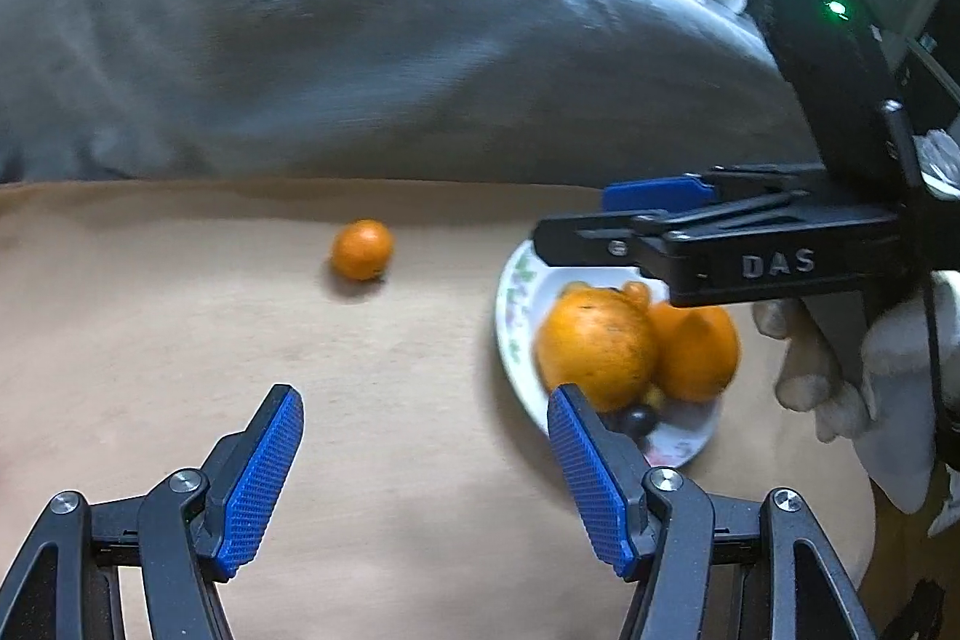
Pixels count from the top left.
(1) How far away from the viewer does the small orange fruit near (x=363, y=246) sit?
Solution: approx. 10.0 inches
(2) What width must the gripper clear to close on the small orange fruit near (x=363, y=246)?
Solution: approx. 1.4 inches
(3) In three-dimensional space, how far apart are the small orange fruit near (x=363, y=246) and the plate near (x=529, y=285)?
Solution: approx. 4.2 inches
